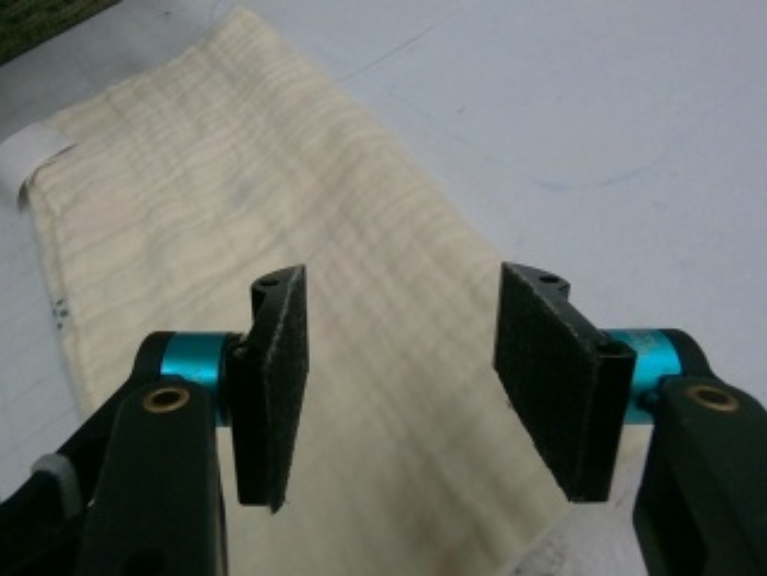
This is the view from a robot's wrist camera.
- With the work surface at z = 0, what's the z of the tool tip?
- 2.1 in
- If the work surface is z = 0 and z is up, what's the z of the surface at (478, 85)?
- 0.0 in
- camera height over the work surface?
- 5.9 in
